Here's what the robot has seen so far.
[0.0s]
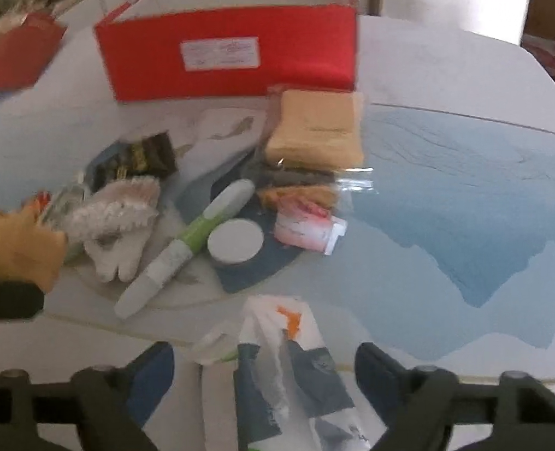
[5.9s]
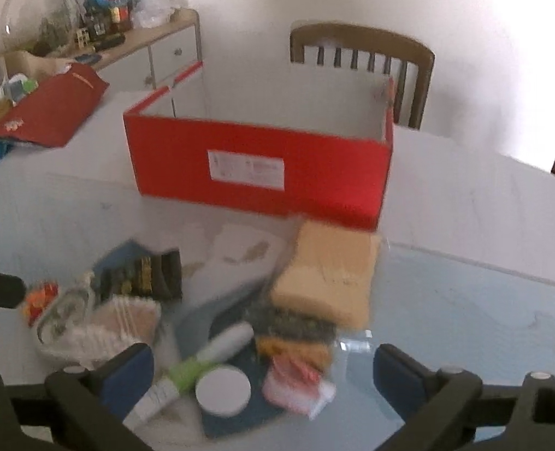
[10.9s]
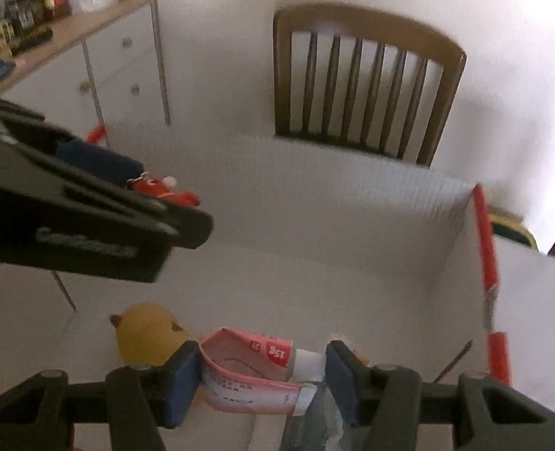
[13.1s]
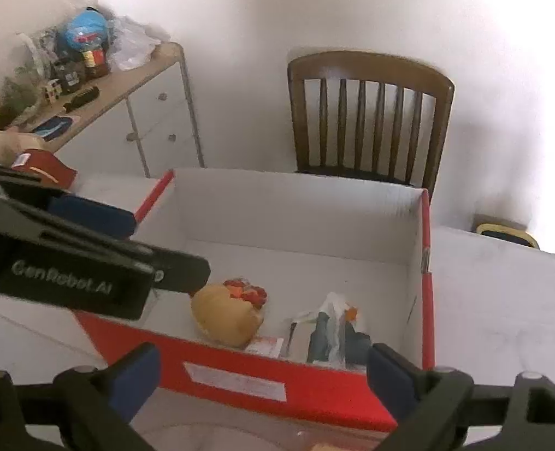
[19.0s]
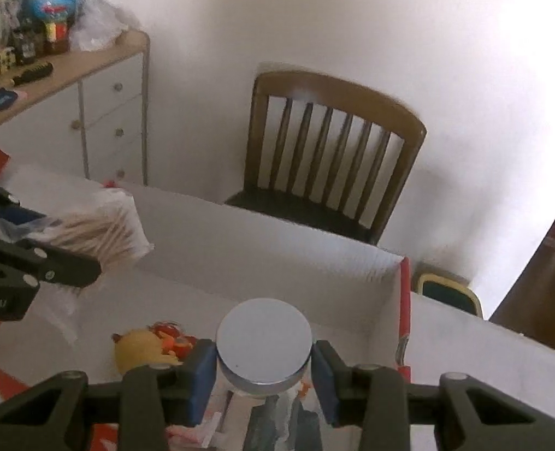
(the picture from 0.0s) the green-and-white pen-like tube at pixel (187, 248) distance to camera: 27.6 cm
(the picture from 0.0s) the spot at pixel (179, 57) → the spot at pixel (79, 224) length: 22.7 cm
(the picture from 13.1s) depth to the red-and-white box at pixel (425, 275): 30.1 cm
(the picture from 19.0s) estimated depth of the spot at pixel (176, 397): 8.9 cm
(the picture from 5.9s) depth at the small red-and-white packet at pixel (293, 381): 25.7 cm
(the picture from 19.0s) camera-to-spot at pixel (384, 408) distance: 7.5 cm
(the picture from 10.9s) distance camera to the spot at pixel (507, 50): 78.7 cm
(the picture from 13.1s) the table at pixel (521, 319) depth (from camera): 37.4 cm
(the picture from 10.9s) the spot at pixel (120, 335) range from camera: 23.2 cm
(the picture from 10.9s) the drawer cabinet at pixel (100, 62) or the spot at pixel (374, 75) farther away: the spot at pixel (374, 75)
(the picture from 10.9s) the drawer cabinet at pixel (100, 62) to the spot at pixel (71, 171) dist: 84.1 cm
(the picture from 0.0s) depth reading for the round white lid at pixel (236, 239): 28.0 cm
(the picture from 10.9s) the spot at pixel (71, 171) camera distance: 10.9 cm
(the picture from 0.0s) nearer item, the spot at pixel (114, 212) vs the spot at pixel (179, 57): the spot at pixel (114, 212)
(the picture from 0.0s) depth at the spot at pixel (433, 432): 6.4 cm
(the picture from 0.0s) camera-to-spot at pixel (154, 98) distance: 44.1 cm
